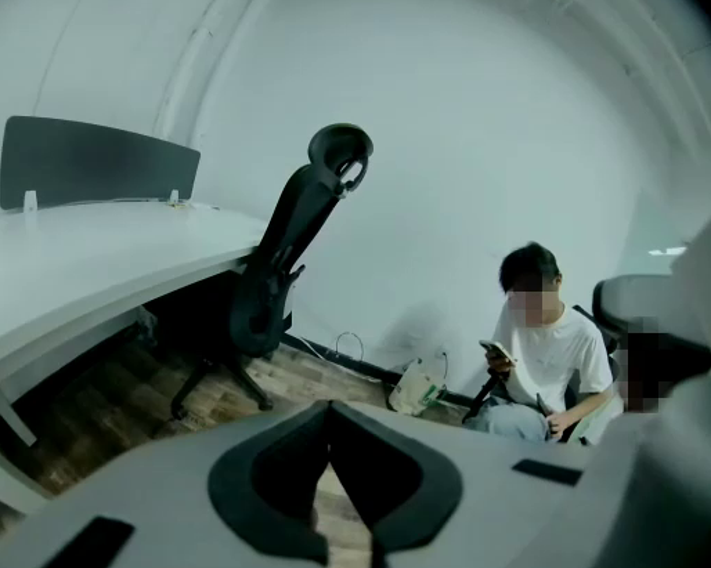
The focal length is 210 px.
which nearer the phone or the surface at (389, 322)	The phone.
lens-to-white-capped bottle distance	No white-capped bottle in view.
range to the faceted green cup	Not found.
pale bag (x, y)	(415, 389)
